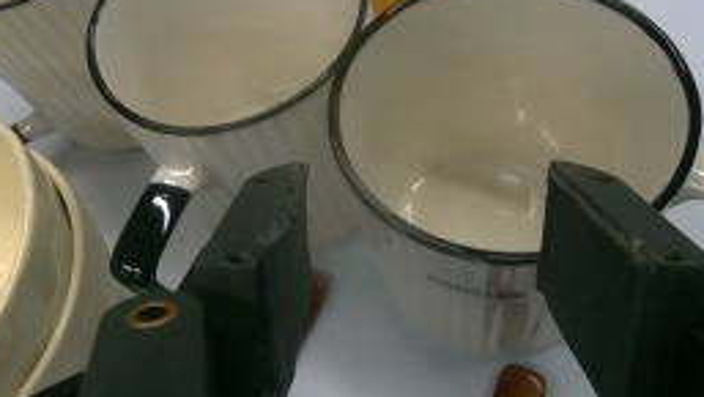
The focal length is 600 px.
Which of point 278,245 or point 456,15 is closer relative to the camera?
point 278,245

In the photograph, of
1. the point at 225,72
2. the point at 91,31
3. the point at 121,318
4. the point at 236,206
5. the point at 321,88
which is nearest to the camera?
the point at 121,318

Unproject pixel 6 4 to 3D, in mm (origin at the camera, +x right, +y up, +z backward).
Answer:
(-112, 63, -192)

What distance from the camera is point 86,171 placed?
278 millimetres

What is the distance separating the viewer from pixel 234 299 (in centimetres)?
7.4

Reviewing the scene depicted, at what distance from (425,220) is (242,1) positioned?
108 millimetres

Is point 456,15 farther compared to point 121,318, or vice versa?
point 456,15

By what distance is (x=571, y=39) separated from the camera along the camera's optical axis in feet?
0.551

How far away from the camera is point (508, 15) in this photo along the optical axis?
0.170 metres

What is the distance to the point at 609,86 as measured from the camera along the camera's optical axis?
0.168m

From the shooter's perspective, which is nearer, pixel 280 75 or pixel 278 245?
pixel 278 245

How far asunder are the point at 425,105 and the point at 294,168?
10.4 centimetres

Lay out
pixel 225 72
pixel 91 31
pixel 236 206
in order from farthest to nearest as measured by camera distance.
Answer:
pixel 225 72 > pixel 91 31 > pixel 236 206

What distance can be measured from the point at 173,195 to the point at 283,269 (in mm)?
91

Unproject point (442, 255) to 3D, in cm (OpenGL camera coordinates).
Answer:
(2.0, -1.3, -13.1)

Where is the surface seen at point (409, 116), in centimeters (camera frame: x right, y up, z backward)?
(2.0, 2.8, -19.9)

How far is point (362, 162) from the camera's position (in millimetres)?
168

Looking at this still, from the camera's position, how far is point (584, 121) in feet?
0.619

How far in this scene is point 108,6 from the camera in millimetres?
185

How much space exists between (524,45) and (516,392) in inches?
4.43

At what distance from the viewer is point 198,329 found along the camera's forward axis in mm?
68

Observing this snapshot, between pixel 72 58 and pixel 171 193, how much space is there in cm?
8.7

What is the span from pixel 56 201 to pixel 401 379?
0.127 m
